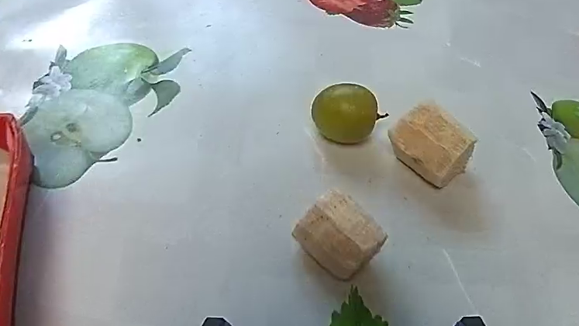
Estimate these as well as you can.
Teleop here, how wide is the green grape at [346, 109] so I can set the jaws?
2.7 centimeters
